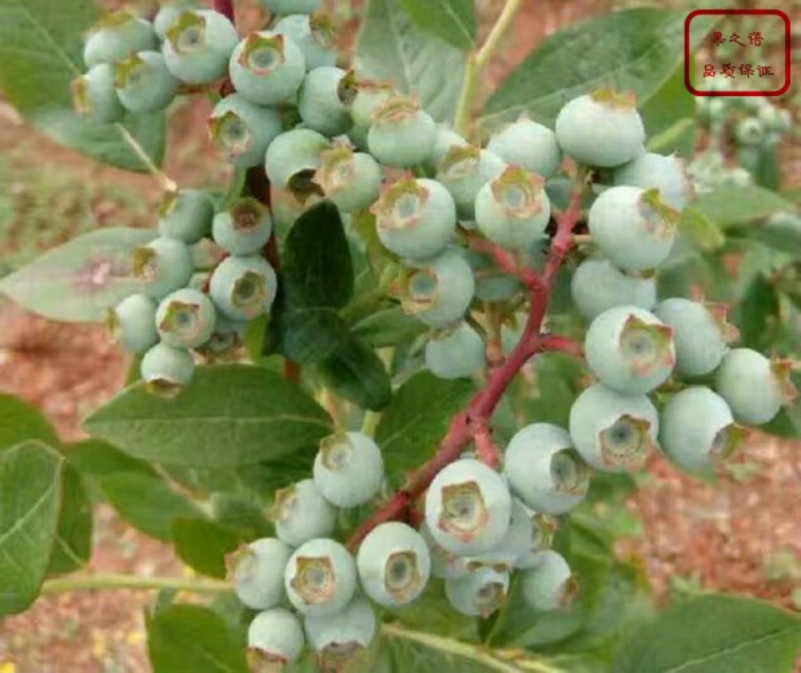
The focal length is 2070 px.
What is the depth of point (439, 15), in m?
0.357
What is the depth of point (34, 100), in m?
0.358
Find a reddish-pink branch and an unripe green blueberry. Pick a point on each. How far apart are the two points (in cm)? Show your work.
Reddish-pink branch: at (491, 391), depth ≈ 27.8 cm
Unripe green blueberry: at (467, 508), depth ≈ 26.2 cm
Gap in the image plane ≈ 1.5 cm
Depth gap = 27.8 - 26.2 = 1.6 cm
Straight-line distance = √(gap in the image plane² + depth gap²) = √(1.5² + 1.6²) = 2.2 cm
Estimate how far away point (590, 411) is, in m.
0.260
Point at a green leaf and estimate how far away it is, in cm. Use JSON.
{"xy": [214, 418], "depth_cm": 33.6}
